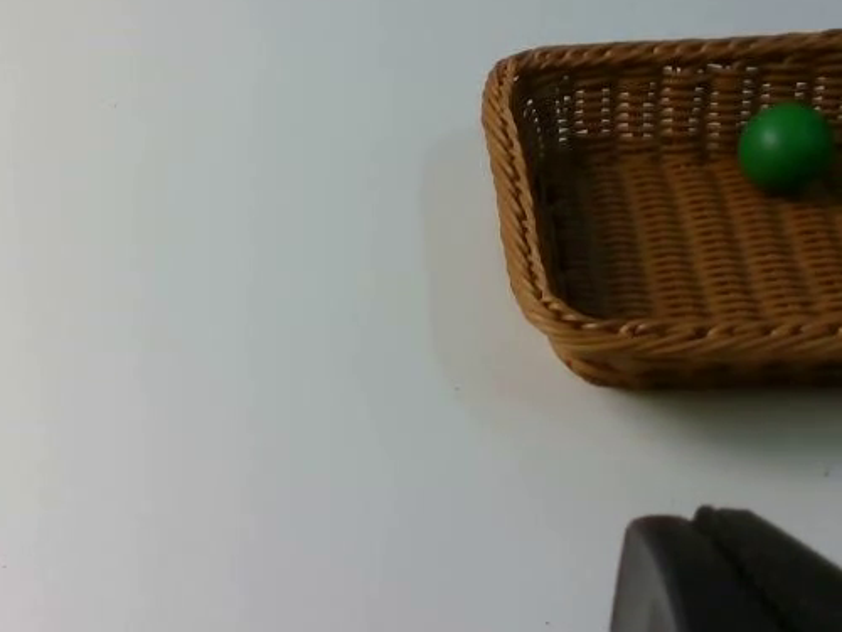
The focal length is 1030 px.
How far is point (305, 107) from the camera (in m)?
0.631
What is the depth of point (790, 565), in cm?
10.4
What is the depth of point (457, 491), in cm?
44.5
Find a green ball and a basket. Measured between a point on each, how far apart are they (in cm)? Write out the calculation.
Green ball: pixel (787, 144), depth ~ 52.7 cm
Basket: pixel (660, 272), depth ~ 51.2 cm
Gap in the image plane ~ 9.4 cm
Depth gap = 52.7 - 51.2 = 1.5 cm
Straight-line distance = sqrt(gap in the image plane**2 + depth gap**2) = sqrt(9.4**2 + 1.5**2) = 9.5 cm
